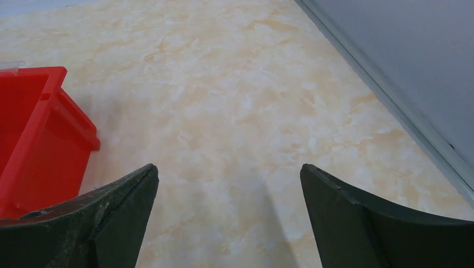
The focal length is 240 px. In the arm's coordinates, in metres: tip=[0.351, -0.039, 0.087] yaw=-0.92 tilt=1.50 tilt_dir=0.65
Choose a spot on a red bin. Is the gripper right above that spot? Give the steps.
Red bin: at (48, 131)
Spot straight below the gripper: (235, 209)
Gap right in the picture ≈ -0.136 m
Gap up in the picture ≈ 0.037 m
Picture right, in the arm's axes = (cos(yaw), sin(yaw)) = (cos(-0.92), sin(-0.92)) = (0.606, -0.796)
Picture up, in the arm's axes = (-sin(yaw), cos(yaw)) = (0.796, 0.606)
Move = gap right * picture right + gap up * picture up = -0.136 * (0.606, -0.796) + 0.037 * (0.796, 0.606) = (-0.053, 0.131) m
New position = tip + move = (0.351, -0.039) + (-0.053, 0.131) = (0.298, 0.092) m
Length of the move = sqrt((-0.053)^2 + 0.131^2) = 0.141 m
Lined up (within 0.02 m)? 0.141 >= 0.02, so no
